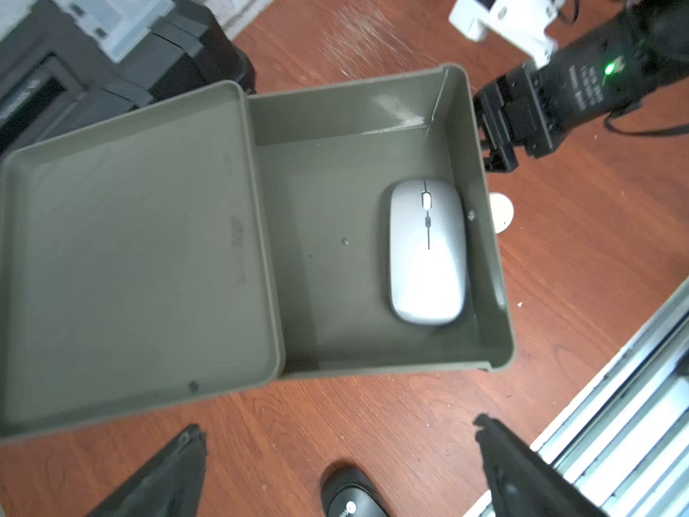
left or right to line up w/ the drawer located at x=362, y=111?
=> right
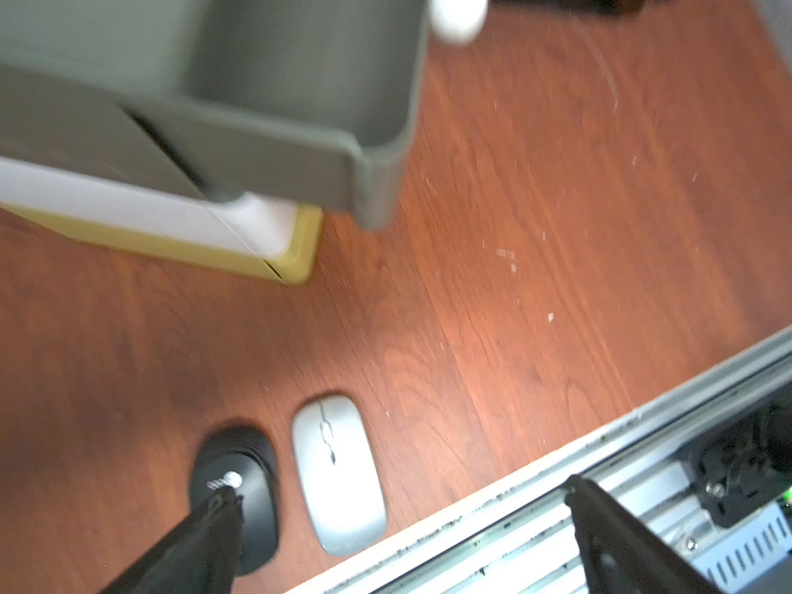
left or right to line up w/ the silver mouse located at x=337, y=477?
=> left
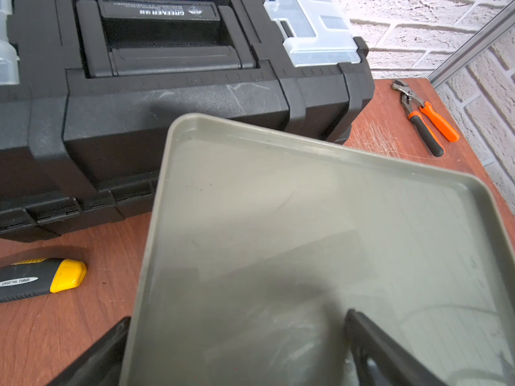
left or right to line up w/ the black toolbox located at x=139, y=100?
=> left
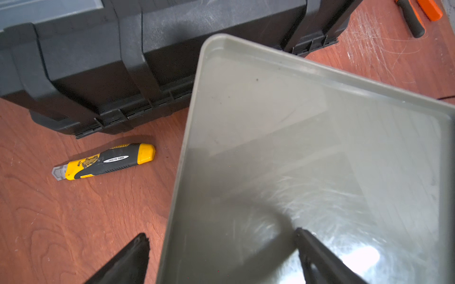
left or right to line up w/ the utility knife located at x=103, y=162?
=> left
